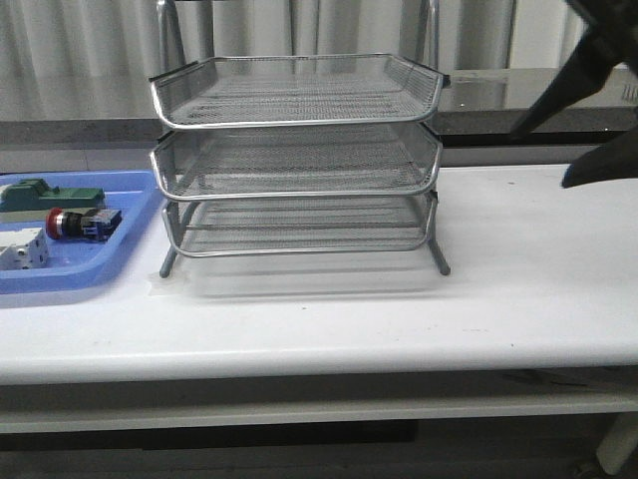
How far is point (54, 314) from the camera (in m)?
0.446
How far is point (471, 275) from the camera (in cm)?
49.8
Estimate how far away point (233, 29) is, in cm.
134.1
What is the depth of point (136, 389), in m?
0.594
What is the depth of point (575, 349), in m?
0.391
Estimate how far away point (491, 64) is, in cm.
137.9
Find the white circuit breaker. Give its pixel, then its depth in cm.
(27, 249), 49.2 cm
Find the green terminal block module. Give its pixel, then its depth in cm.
(31, 202), 62.5 cm
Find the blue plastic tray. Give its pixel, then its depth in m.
(75, 265), 0.537 m
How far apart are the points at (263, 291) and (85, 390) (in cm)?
28.8
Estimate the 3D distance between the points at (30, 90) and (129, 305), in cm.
130.1
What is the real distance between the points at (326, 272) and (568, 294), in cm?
23.2
